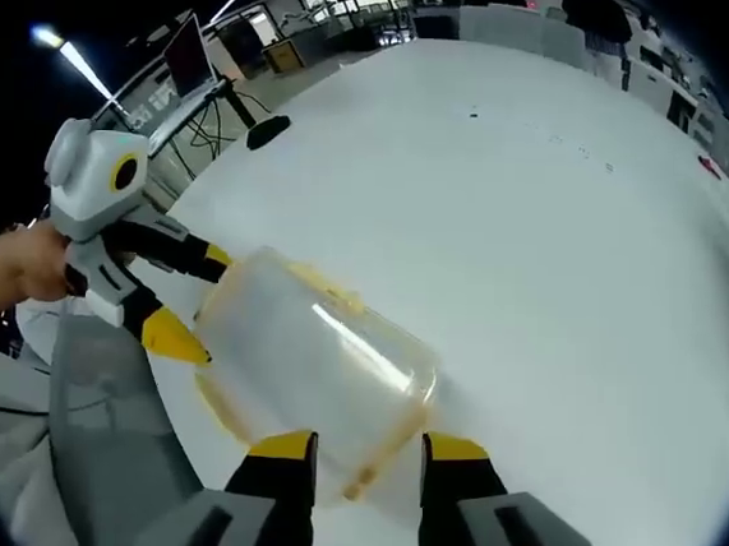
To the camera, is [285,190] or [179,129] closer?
[285,190]

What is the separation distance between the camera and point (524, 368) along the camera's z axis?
6.65 inches

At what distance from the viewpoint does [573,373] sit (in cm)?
15.2

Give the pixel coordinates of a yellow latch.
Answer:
[368,462]

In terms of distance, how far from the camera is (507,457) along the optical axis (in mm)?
139

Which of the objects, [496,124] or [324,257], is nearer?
[324,257]

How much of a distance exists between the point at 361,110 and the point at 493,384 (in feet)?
1.567

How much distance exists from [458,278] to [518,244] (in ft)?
0.232

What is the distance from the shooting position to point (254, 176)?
0.417 meters

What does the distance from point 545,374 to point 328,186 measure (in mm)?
315

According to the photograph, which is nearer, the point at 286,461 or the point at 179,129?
the point at 286,461

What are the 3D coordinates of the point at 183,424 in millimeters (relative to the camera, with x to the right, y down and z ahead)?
(-214, 170, 224)

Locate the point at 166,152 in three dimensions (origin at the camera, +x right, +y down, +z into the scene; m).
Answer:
(-1.499, -0.984, 1.502)

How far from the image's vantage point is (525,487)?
0.396 ft

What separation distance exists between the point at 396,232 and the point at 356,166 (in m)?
0.134

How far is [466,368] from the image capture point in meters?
0.183

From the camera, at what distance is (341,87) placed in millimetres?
543

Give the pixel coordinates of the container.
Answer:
[317, 360]

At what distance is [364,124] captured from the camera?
40.0cm
